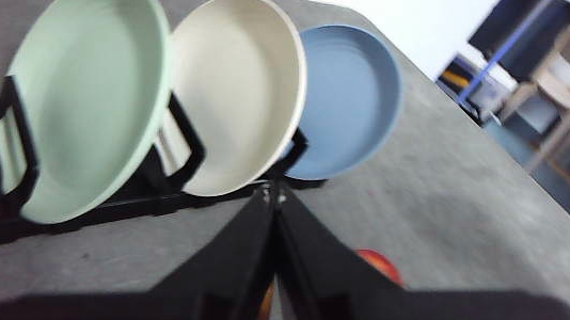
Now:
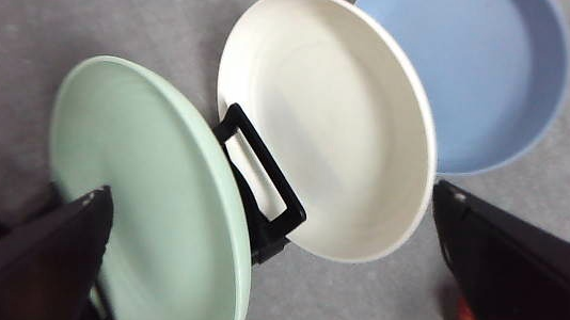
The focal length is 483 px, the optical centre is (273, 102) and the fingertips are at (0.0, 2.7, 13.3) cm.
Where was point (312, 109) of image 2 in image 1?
[224, 91]
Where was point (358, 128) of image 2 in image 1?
[254, 104]
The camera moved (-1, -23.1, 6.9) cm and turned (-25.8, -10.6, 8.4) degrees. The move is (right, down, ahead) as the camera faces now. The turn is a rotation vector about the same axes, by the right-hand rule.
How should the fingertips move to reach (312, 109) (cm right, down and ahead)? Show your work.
Match in image 1: (224, 91)
Lens distortion: small
Without the rotation = (224, 91) rotated by (25.8, 10.6, -8.4) degrees = (296, -143)
Parallax in y = -143 - 109 = -252 px
Pixels from centre = -143 - 102 = -245 px
Depth = (focal length · move down - pixels from centre · move ahead) / parallax = (483 · (-23.1) - (-245) · 6.9) / (-252) = (-11157.3 - (-1690.5)) / (-252) = -9466.8 / (-252) = 37.6 cm
Right of the camera = (x - centre x) · depth / focal length = (312 - 273) · 37.6 / 483 = 3.0 cm
Down from the camera = (y - centre y) · depth / focal length = (109 - 102) · 37.6 / 483 = 0.5 cm
Offset = (right, down, depth) - fingertips = (3.0, 0.5, 37.6) - (0.0, 2.7, 13.3) = (3.0, -2.2, 24.3) cm
Would closing now pinch that exact spot? no
